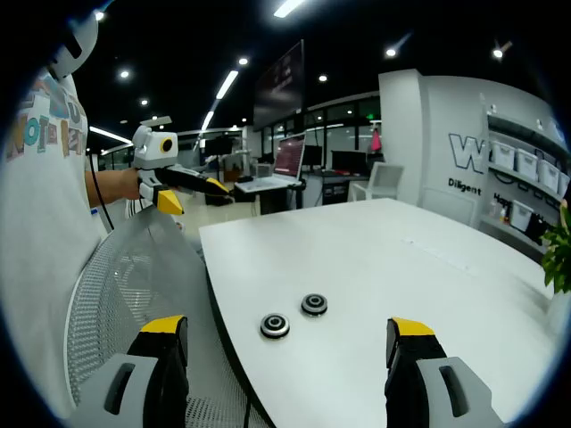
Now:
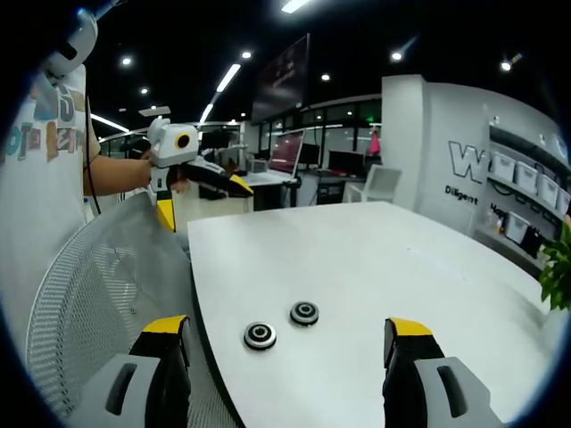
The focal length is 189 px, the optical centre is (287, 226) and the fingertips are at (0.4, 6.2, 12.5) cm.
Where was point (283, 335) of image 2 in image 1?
[295, 325]
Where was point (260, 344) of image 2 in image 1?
[275, 333]
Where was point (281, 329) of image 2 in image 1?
[293, 319]
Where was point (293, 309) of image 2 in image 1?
[303, 301]
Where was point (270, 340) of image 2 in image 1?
[284, 329]
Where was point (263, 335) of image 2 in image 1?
[278, 325]
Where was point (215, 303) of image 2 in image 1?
[231, 299]
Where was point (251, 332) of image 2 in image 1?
[266, 322]
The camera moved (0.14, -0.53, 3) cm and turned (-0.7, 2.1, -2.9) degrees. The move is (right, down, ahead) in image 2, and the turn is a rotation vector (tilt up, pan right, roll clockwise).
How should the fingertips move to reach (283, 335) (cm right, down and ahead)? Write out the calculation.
Same point in image 1: (295, 325)
Lens distortion: too large to triangulate
Estimated depth ≈ 23.6 cm
Right of the camera ≈ -0.6 cm
Down from the camera ≈ 15.5 cm
Offset = (right, down, depth) - fingertips = (-0.6, 15.5, 23.6) - (0.4, 6.2, 12.5) = (-1.0, 9.3, 11.1) cm
Is that point where the fingertips would close? no
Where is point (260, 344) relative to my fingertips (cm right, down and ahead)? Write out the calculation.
Same point in image 1: (275, 333)
Lens distortion: too large to triangulate
Estimated depth ≈ 20.2 cm
Right of the camera ≈ -3.4 cm
Down from the camera ≈ 14.9 cm
Offset = (right, down, depth) - fingertips = (-3.4, 14.9, 20.2) - (0.4, 6.2, 12.5) = (-3.8, 8.7, 7.7) cm
Is that point where the fingertips would close? no
